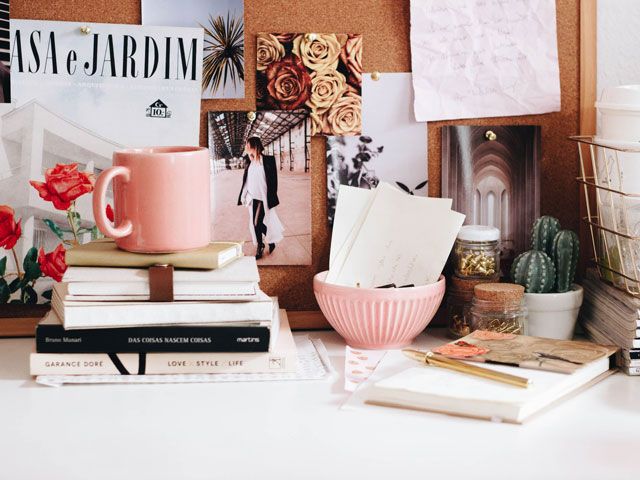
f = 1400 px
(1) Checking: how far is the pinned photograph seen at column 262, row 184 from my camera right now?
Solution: Maybe 1.44 m.
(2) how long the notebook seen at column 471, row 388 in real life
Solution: Around 0.22 m, longest side.
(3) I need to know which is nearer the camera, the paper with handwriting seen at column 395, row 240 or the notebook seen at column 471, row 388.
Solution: The notebook, it seems.
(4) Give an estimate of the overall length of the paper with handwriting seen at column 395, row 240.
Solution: Roughly 0.14 m.
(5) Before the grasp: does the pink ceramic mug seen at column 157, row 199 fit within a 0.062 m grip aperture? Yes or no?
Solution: No
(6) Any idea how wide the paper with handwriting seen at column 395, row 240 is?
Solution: I'd say 0.10 m.
